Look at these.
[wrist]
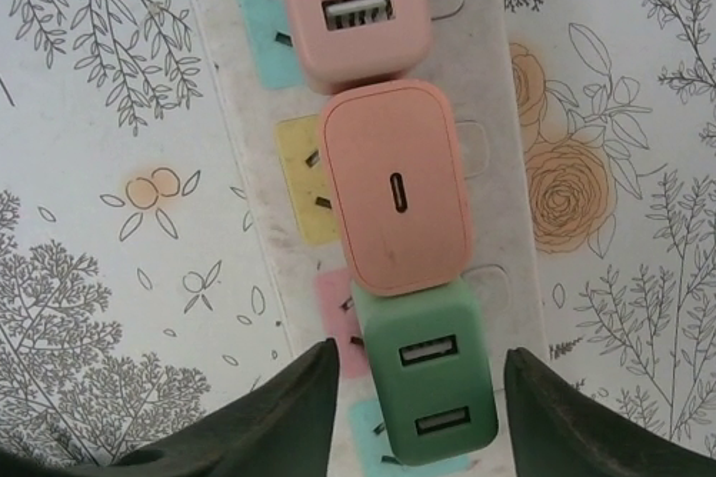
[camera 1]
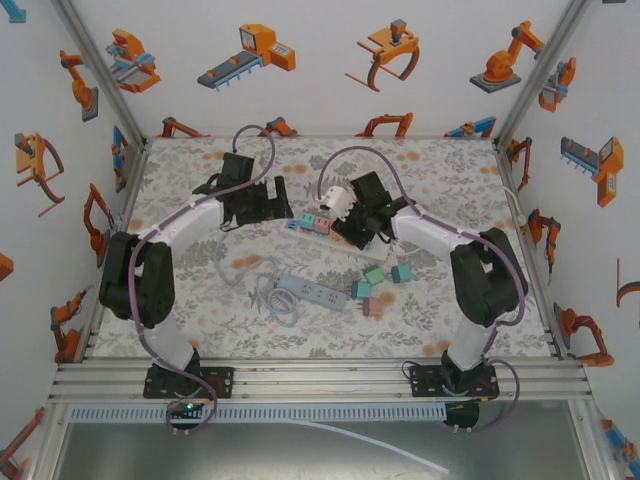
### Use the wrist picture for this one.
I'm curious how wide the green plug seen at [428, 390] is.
0.025 m

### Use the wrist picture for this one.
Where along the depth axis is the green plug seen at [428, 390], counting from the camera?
0.123 m

